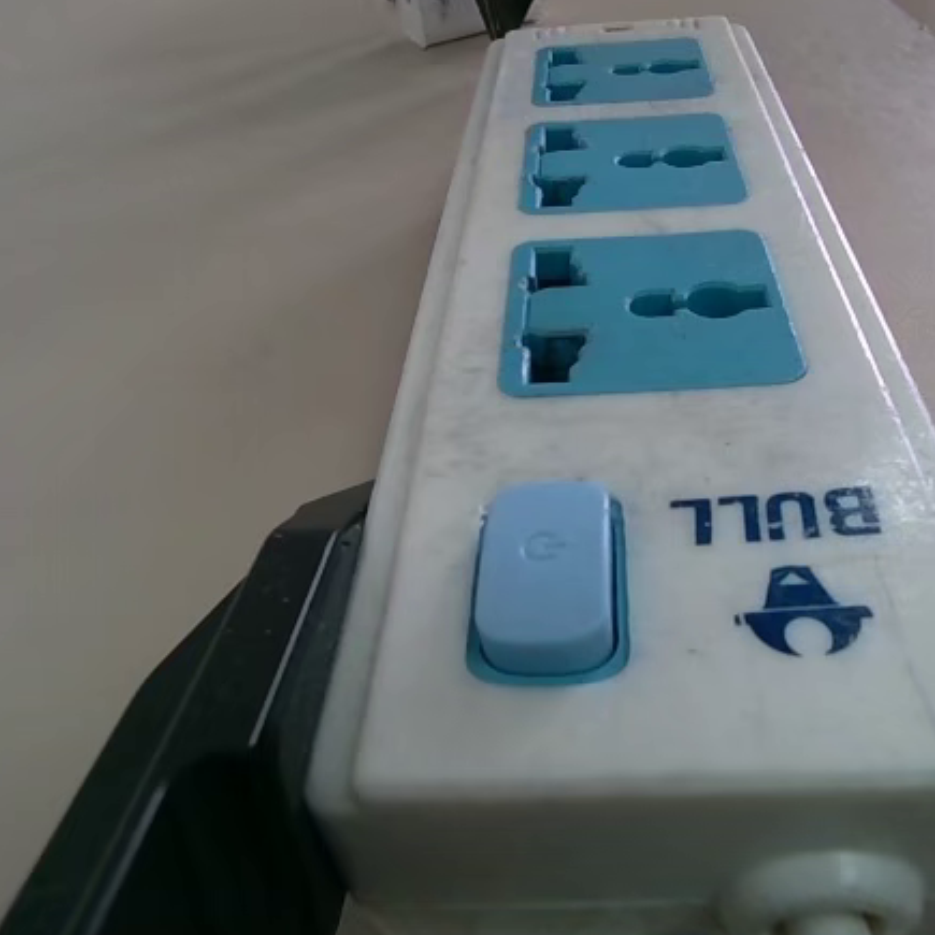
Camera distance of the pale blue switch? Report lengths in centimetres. Approx. 6.3 cm
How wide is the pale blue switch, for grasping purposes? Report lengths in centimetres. Approx. 1.0 cm
